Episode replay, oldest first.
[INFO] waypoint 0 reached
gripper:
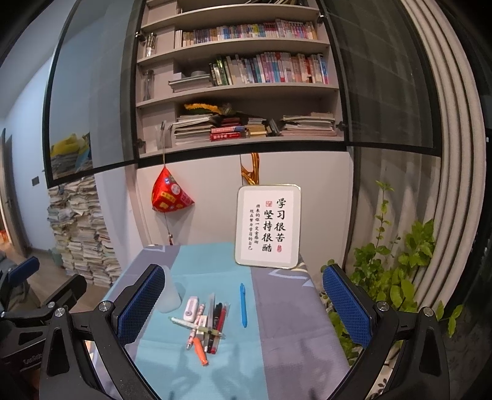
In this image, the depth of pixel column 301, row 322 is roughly 33.5 centimetres.
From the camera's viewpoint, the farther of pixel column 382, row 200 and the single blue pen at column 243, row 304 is pixel column 382, row 200.
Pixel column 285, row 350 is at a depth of 27.4 centimetres.
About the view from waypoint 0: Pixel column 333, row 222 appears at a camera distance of 89.5 centimetres.
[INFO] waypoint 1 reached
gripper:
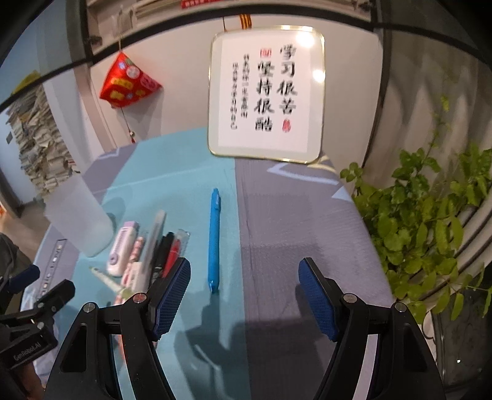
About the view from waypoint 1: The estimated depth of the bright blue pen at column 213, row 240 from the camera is 20.1 centimetres.
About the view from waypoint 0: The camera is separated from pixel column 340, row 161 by 79.2 centimetres.
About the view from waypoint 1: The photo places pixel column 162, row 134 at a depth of 63.0 centimetres.
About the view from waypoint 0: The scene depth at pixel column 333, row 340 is 27.1 centimetres.
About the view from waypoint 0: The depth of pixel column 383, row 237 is 67.3 centimetres.
